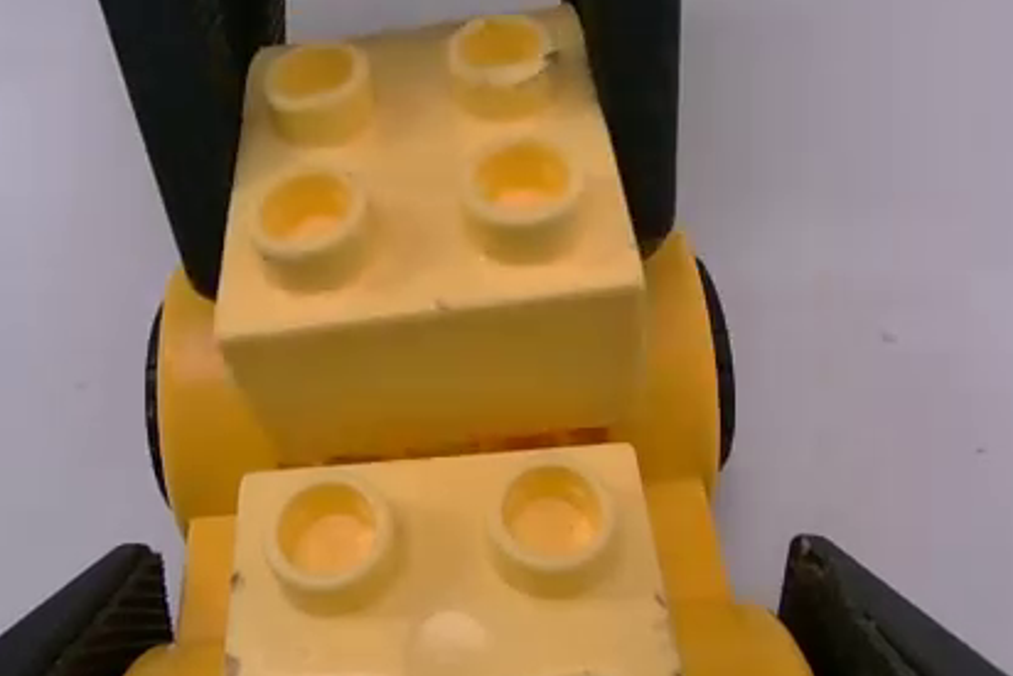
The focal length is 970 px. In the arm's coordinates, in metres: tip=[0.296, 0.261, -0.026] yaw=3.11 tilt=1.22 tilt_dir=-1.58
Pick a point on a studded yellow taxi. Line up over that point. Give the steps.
Studded yellow taxi: pixel (441, 382)
Spot straight below the gripper: (469, 596)
Offset right in the image ≈ 0.000 m
Offset up in the image ≈ 0.006 m
Image right, in the arm's axes = (cos(yaw), sin(yaw)) = (cos(3.11), sin(3.11)) = (-1.000, 0.032)
Image up, in the arm's axes = (-sin(yaw), cos(yaw)) = (-0.032, -1.000)
Move = offset right · image right + offset up · image up = 0.000 · (-1.000, 0.032) + 0.006 · (-0.032, -1.000) = (0.000, -0.006) m
Goal = tip + move = (0.296, 0.261) + (0.000, -0.006) = (0.296, 0.255) m
Distance to move = √(0.000² + (-0.006)²) = 0.006 m
Lined up before moving (within 0.02 m)? 0.006 < 0.02, so yes
